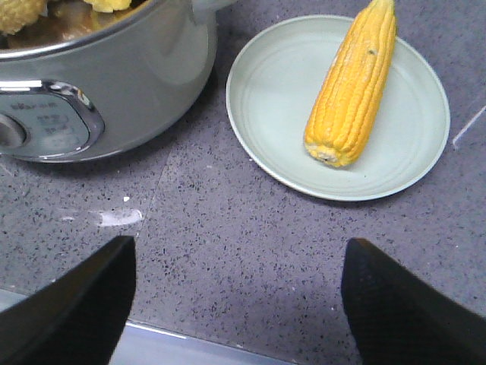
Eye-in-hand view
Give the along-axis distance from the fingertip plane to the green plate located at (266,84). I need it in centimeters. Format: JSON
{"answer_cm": 26.4}
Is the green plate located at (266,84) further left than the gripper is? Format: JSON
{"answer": false}
